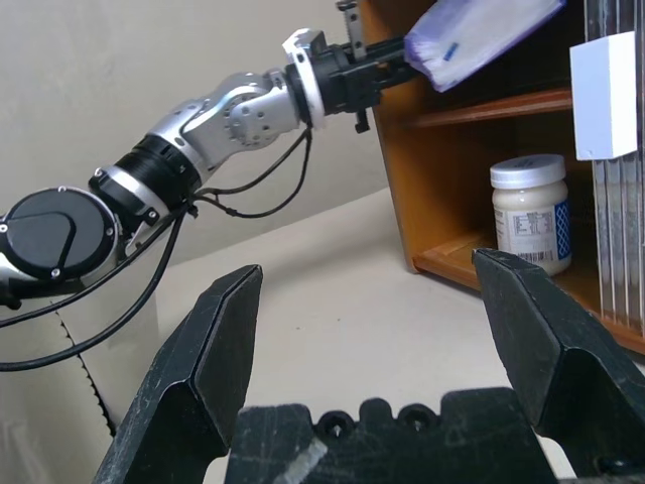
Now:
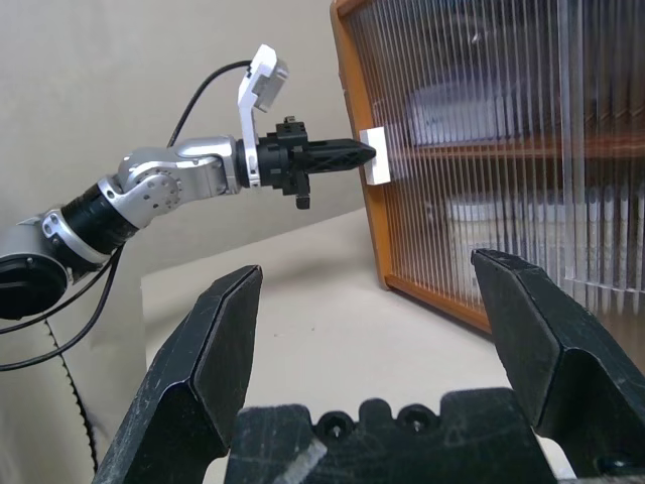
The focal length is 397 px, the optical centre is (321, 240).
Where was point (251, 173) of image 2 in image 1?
moved
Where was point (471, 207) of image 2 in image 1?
[517, 172]
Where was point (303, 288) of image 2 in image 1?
[326, 276]
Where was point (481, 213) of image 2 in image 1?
[529, 179]
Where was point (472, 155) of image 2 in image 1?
[517, 113]
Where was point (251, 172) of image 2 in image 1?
moved
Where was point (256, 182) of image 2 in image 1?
moved
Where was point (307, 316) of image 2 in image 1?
[333, 304]
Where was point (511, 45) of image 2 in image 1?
out of view
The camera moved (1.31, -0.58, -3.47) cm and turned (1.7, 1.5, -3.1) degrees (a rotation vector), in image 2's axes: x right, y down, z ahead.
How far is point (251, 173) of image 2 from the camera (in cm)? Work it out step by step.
Match in image 1: it moved, so can't triangulate
Depth by eye ≈ 38.1 cm
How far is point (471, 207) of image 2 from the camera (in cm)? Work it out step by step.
Match in image 1: (517, 172)
Lens distortion: small
Corrected for the turn = (517, 172) rotated by (-1.7, -1.5, 3.1) degrees = (506, 195)
Disparity in x = 506 − 471 = 35 px
Pixels from centre = 506 − 321 = 185 px
Depth = (focal length × move right − pixels from centre × move ahead) ÷ disparity = (397 × 1.31 − 185 × (-3.47)) ÷ 35 = (520.07 − (-641.95)) ÷ 35 = 1162.02 ÷ 35 = 33.2 cm
